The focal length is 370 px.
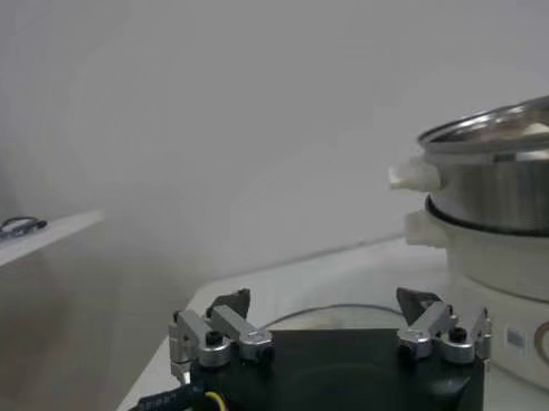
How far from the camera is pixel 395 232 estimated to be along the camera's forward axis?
718 mm

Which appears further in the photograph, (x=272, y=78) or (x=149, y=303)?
(x=149, y=303)

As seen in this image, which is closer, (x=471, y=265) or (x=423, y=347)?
(x=423, y=347)

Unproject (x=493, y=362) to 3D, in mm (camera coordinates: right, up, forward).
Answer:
(200, -144, 316)

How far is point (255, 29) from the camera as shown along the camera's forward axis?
66.2 cm

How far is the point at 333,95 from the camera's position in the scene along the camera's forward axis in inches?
26.43

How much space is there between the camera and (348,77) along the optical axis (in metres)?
0.661

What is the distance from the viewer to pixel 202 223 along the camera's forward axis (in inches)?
29.78

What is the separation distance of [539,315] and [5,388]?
1.094 m

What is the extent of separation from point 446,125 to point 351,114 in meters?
0.269

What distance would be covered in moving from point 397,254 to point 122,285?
1.879 ft

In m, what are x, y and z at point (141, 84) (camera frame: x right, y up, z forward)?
(-0.247, 0.226, 0.708)

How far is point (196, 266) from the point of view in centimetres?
77.9

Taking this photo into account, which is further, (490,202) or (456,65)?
(456,65)

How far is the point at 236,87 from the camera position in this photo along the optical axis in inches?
27.12

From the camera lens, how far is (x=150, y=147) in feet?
2.405

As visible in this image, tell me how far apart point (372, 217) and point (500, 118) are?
326 millimetres
